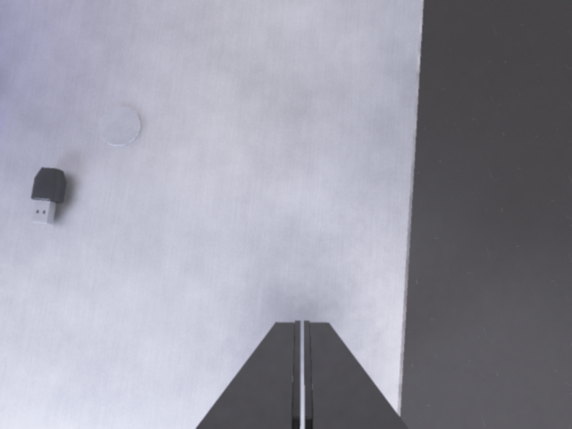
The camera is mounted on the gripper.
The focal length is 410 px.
| the plug near column 47, row 194 distance from lens | 0.21 m. |
| deeper of pixel column 507, row 346 and pixel column 231, row 159 | Pixel column 507, row 346. |
| measured depth of pixel column 272, row 217 | 0.22 m. |
| viewer distance to pixel column 180, row 408 | 0.21 m. |
